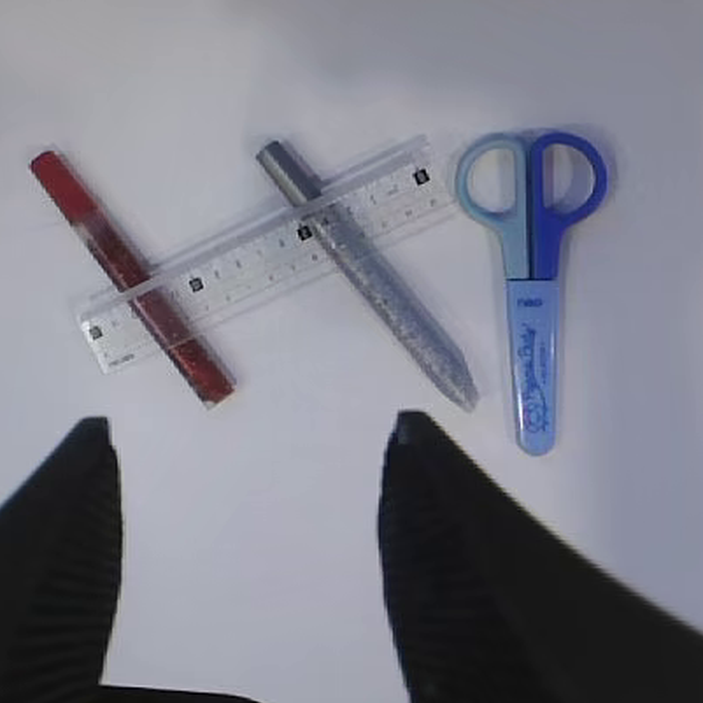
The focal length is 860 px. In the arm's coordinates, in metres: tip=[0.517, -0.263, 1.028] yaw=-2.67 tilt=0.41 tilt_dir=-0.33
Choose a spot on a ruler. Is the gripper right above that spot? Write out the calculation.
Ruler: at (269, 251)
Spot straight below the gripper: (400, 244)
Offset right in the picture ≈ -0.051 m
Offset up in the picture ≈ -0.003 m
Picture right, in the arm's axes = (cos(yaw), sin(yaw)) = (cos(-2.67), sin(-2.67)) = (-0.891, -0.454)
Picture up, in the arm's axes = (-sin(yaw), cos(yaw)) = (0.454, -0.891)
Move = offset right × picture right + offset up × picture up = -0.051 × (-0.891, -0.454) + (-0.003) × (0.454, -0.891) = (0.044, 0.026) m
Goal = tip + move = (0.517, -0.263) + (0.044, 0.026) = (0.561, -0.237) m
Length of the move = √(0.044² + 0.026²) = 0.051 m
Lined up (within 0.02 m)? 0.051 ≥ 0.02, so no
